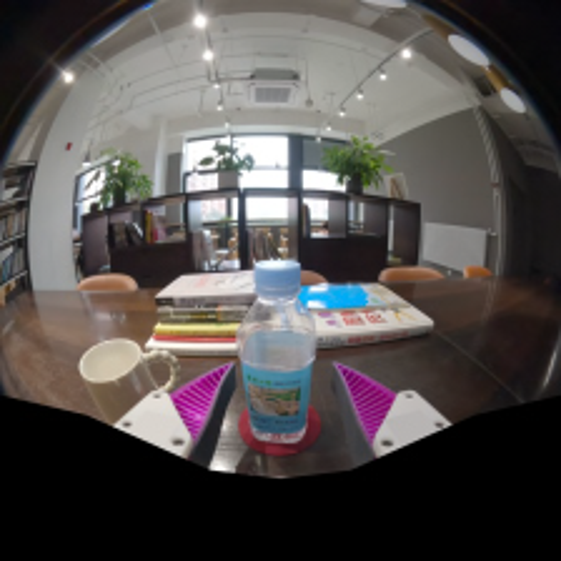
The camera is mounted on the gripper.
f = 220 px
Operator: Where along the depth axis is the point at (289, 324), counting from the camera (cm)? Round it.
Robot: 14 cm or so.
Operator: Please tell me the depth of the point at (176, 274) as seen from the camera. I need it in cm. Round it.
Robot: It's about 145 cm away.
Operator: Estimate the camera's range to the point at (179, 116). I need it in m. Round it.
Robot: The depth is 4.24 m.
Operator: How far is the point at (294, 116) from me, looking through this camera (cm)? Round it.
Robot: Roughly 471 cm.
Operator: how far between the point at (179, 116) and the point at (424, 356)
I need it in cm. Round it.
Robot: Somewhere around 686 cm.
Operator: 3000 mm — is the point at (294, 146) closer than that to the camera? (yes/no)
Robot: no
